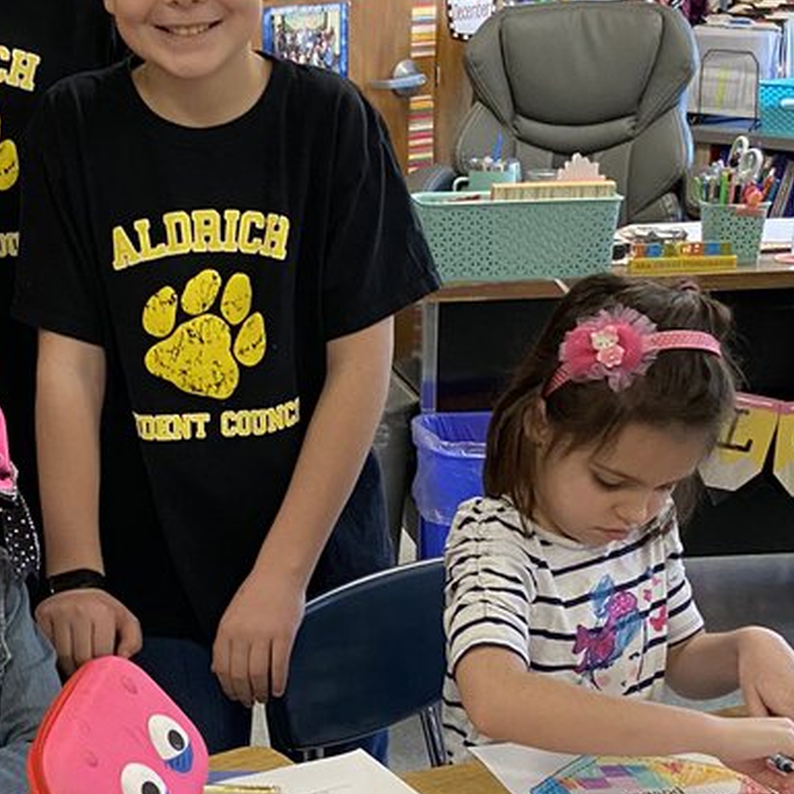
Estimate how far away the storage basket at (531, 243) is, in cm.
329.3
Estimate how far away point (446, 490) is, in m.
3.19
